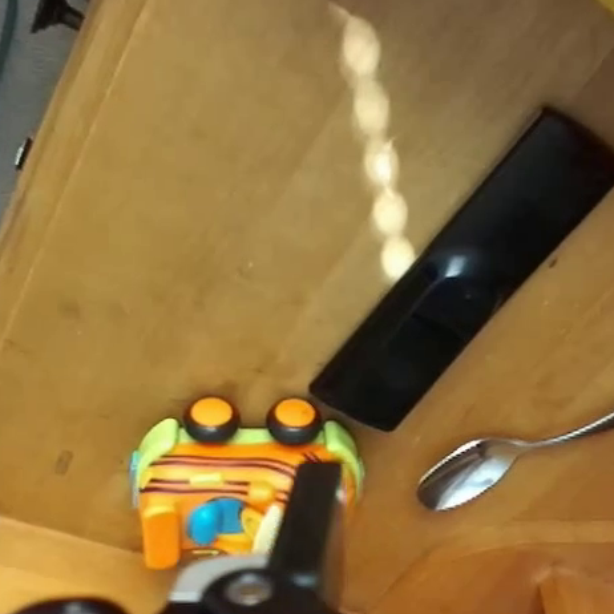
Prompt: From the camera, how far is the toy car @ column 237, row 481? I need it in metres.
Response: 0.500 metres

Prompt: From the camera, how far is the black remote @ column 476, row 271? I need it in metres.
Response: 0.466 metres

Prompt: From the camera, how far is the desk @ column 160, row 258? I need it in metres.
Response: 0.459 metres

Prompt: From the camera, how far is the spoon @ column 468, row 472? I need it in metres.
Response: 0.566 metres

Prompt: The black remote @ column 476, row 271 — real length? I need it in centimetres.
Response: 19.0 centimetres

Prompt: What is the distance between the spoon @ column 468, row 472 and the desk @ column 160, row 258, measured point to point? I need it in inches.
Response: 8.5 inches

